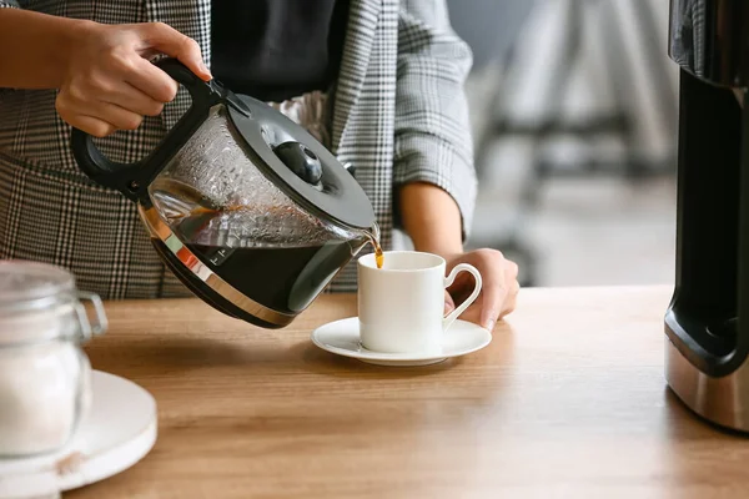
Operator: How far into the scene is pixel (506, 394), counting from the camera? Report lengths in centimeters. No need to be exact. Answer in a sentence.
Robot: I'd estimate 102 cm.
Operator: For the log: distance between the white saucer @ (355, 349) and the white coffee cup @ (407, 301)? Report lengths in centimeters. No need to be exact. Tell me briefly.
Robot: Somewhere around 5 cm.
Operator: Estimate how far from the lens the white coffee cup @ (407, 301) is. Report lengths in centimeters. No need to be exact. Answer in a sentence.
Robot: I'd say 108 cm.
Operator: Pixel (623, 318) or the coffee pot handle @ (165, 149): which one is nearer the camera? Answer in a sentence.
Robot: The coffee pot handle @ (165, 149) is nearer.
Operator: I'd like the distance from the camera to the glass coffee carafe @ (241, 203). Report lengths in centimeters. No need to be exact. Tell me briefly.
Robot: 106 cm from the camera.
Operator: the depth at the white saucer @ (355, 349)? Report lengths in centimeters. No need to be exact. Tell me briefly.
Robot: Estimated at 109 cm.
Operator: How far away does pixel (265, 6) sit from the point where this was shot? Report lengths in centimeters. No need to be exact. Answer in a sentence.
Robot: Its depth is about 140 cm.
